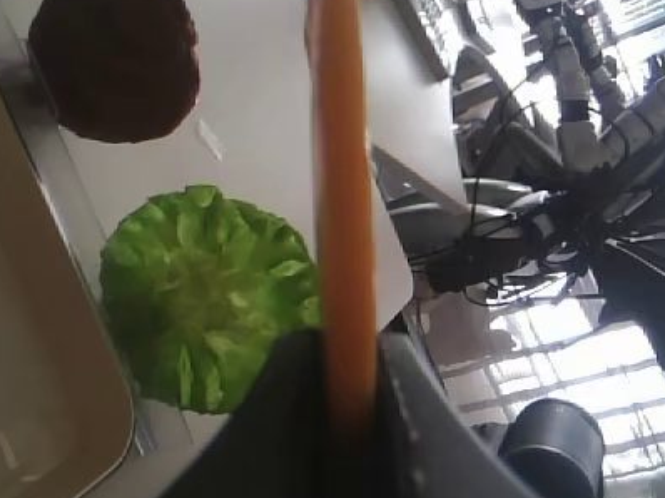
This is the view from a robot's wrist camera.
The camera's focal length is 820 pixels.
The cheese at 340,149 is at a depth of 9.0cm.
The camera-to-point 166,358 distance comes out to 41.5cm.
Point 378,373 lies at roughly 10.3cm from the camera.
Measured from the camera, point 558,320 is 372.4cm away.
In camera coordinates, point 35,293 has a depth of 36.5cm.
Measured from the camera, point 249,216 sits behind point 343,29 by 30.1cm.
